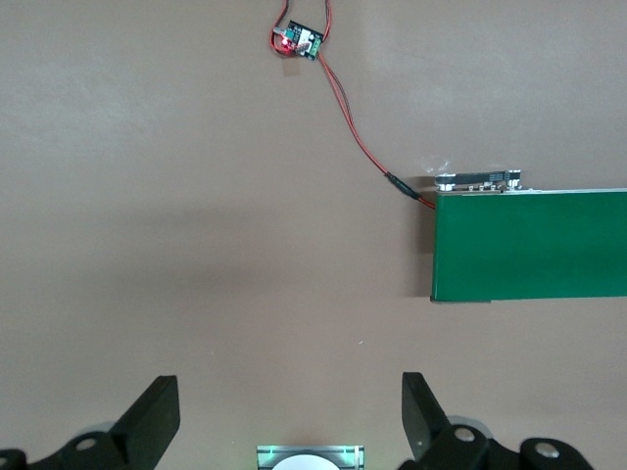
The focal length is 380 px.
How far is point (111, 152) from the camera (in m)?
0.56
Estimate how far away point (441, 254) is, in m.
0.52
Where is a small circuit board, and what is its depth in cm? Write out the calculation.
Pixel: (301, 39)
Endpoints: (281, 32), (319, 48)
Size in the image = sqrt((319 - 281)^2 + (48 - 32)^2) = 41 px
Actual size: about 5.4 cm
Distance from the camera = focal length * actual size / size in the image = 380 * 5.4 / 41 = 50.0 cm
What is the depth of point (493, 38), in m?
0.51
